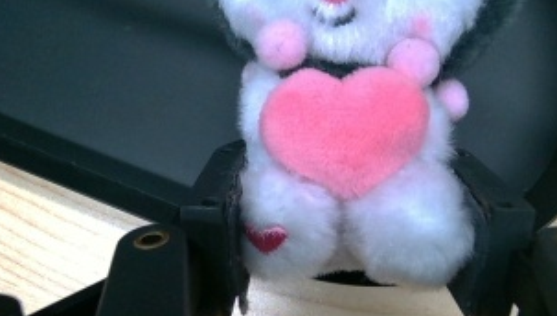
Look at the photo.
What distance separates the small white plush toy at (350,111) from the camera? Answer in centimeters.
6.4
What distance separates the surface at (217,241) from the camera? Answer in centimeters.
7.6
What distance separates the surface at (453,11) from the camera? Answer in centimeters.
6.5
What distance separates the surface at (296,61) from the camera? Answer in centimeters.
7.0
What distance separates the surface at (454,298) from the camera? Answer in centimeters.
8.3
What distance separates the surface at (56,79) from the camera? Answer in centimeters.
16.0
